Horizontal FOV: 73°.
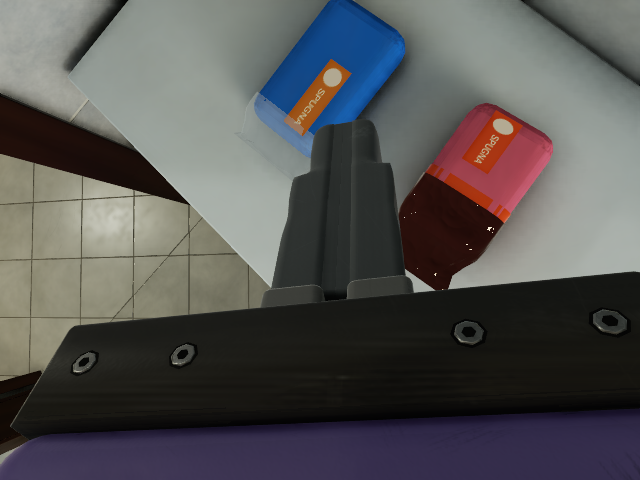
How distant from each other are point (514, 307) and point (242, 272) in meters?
1.344

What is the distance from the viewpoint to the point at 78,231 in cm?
151.5

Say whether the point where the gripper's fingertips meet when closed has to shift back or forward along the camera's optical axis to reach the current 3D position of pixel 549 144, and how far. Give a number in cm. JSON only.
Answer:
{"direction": "forward", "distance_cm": 21.7}

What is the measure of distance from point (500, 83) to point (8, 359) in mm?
1804

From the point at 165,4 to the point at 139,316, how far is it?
3.782 feet

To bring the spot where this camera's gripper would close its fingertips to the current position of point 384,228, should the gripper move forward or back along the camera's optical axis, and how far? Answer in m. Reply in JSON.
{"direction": "back", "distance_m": 0.055}

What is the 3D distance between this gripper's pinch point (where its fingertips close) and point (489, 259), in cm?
31.1

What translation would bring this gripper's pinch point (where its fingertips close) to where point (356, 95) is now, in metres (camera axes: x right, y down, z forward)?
(0.024, -0.111, 0.266)

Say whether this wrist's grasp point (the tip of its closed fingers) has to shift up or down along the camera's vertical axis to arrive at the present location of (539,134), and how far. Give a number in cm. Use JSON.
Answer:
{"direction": "up", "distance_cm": 6.2}

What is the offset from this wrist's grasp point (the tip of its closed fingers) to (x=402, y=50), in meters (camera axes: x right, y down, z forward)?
(0.069, -0.155, 0.269)

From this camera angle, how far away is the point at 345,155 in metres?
0.125

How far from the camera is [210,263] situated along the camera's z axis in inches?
55.12

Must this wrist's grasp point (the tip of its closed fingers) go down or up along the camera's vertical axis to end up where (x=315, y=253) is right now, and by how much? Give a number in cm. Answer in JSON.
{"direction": "down", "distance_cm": 3.1}

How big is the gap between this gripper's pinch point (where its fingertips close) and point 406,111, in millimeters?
320

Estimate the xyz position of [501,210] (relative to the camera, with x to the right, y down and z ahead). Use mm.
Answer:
(156, -25, 371)

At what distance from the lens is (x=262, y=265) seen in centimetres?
46.7

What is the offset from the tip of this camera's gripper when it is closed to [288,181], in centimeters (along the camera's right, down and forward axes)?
(-4.5, -3.5, 31.6)

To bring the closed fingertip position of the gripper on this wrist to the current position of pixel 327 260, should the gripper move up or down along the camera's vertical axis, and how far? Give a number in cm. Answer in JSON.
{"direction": "down", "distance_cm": 3.3}

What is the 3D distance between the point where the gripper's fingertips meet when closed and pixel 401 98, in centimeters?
32.5

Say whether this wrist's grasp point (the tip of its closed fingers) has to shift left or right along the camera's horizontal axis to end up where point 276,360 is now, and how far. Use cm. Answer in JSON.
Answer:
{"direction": "left", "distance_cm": 1.7}
